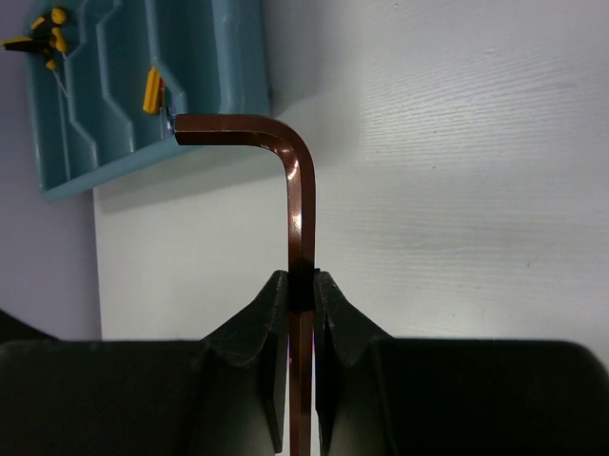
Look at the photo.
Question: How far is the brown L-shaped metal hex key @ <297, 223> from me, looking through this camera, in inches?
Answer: 5.4 inches or so.

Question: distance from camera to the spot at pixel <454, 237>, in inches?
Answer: Looks like 10.5 inches.

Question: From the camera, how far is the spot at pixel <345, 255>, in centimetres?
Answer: Depth: 33.0 centimetres.

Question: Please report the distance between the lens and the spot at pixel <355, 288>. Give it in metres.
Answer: Depth: 0.326 metres.

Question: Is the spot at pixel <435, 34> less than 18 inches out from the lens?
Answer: Yes

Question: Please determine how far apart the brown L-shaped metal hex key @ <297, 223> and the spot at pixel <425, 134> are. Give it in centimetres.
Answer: Close to 18.1 centimetres.

